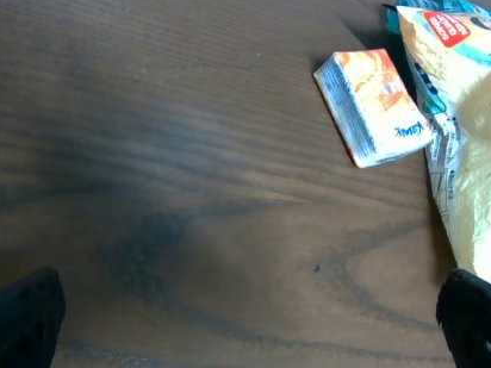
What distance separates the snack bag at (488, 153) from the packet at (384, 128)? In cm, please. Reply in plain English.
The snack bag at (488, 153) and the packet at (384, 128) sit about 7.1 centimeters from each other.

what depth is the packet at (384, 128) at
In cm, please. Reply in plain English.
The packet at (384, 128) appears at a camera distance of 23.5 centimeters.

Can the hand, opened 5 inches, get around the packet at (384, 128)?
Yep.

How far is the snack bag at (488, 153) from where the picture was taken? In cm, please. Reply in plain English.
In camera coordinates, the snack bag at (488, 153) has a depth of 24.3 centimeters.

